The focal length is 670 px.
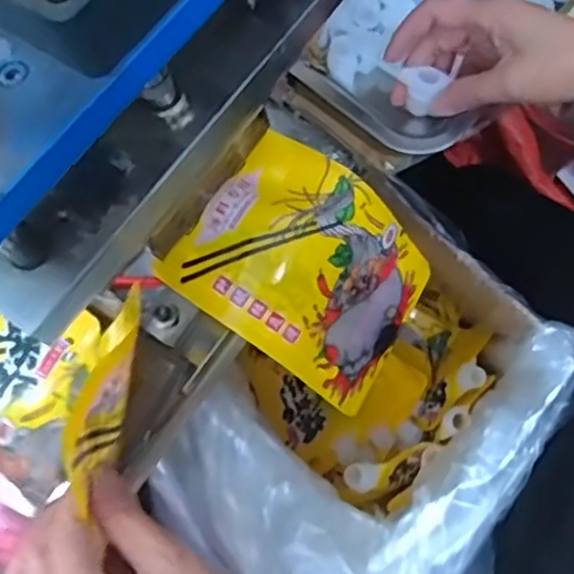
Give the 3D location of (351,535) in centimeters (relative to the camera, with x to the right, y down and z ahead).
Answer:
(4.9, 18.1, 49.5)

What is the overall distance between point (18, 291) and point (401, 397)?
0.398m

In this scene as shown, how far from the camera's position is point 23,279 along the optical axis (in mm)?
297

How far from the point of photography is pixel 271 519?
51.4 centimetres

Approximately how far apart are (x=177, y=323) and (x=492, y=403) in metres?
0.253

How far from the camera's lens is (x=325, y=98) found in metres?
0.463

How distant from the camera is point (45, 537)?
32.5 cm

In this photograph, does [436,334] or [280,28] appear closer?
[280,28]

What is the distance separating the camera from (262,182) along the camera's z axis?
0.400 meters

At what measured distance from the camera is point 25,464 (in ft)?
1.287

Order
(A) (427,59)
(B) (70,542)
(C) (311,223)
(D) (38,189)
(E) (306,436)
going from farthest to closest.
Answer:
(E) (306,436) > (A) (427,59) > (C) (311,223) > (B) (70,542) > (D) (38,189)

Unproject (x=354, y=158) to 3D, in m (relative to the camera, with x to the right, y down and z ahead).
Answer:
(0.049, -0.092, 0.470)

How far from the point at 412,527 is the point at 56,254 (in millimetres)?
315

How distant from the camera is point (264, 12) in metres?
0.332

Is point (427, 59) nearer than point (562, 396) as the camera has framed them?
Yes

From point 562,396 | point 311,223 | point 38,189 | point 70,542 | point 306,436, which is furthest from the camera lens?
point 306,436

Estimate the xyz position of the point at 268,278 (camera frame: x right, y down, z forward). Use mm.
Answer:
(-9, -5, 383)

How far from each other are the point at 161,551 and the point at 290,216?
186 millimetres

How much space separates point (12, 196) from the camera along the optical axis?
0.217 meters

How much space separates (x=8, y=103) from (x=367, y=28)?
0.311 m

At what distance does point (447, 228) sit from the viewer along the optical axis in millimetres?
587

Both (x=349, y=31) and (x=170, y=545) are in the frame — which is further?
(x=349, y=31)

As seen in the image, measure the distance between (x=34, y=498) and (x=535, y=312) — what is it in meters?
0.376
